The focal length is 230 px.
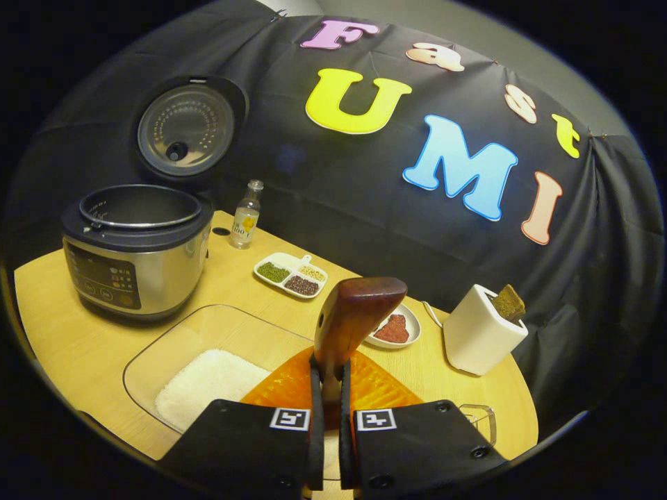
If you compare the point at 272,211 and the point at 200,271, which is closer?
the point at 200,271

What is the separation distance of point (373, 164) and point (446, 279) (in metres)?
0.493

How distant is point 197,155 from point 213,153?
0.032m

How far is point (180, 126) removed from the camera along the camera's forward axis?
0.821 ft

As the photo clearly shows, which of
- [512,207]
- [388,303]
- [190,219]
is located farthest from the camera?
[512,207]

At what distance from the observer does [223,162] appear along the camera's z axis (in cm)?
31.2

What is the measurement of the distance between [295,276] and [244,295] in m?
0.143

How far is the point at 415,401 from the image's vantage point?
70mm

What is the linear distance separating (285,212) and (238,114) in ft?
1.599

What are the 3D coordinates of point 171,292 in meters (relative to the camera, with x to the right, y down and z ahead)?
(-0.203, 0.058, 0.221)

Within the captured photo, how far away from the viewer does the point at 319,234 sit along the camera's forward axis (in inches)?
29.09

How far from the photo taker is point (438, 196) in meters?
0.632

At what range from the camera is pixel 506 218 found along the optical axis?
0.588 meters

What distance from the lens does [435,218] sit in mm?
651

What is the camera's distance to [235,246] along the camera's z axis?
0.546 m

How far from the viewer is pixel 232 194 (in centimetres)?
74.6

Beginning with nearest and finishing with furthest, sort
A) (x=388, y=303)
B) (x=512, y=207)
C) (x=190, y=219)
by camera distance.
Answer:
(x=388, y=303) < (x=190, y=219) < (x=512, y=207)

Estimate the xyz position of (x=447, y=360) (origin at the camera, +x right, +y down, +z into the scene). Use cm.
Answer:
(24.6, 27.0, 38.1)

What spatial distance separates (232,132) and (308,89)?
0.510 metres

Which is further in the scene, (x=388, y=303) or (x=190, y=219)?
(x=190, y=219)

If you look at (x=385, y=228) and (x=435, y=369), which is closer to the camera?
(x=435, y=369)

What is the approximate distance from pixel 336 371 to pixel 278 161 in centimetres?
73.5

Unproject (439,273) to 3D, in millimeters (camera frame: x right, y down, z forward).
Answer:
(356, 87, 688)
